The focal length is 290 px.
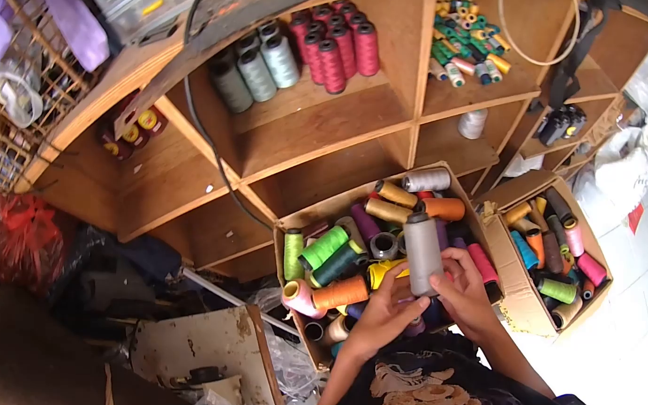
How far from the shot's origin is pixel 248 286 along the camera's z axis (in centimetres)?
119.0

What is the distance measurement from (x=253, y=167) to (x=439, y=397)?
1.482 ft

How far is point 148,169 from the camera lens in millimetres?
572

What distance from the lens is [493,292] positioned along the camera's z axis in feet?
1.681

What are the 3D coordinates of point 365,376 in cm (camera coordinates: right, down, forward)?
(5.2, 23.0, 32.9)

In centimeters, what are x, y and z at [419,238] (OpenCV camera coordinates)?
(12.3, 4.6, 35.5)

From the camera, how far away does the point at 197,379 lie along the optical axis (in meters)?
0.535

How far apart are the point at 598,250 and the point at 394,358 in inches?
27.85

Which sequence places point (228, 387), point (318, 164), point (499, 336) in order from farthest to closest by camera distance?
point (318, 164) → point (228, 387) → point (499, 336)

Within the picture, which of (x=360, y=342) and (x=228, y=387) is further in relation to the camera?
(x=228, y=387)

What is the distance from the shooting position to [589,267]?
54.3 centimetres

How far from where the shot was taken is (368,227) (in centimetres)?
62.0

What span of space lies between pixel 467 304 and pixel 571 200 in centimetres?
63.3

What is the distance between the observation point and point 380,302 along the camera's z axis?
1.185ft

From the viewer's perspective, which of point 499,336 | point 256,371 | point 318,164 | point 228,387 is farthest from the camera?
point 318,164

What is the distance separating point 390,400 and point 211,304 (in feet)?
3.157

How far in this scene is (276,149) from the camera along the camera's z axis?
50.5 cm

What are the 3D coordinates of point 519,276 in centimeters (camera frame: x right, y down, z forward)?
(47.6, 17.4, 57.2)

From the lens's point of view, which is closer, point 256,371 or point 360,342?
point 360,342

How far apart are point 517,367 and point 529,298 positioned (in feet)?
1.269

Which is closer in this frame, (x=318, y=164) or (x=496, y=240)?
(x=496, y=240)

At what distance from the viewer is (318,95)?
54.8 cm

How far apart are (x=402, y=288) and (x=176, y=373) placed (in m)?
0.685
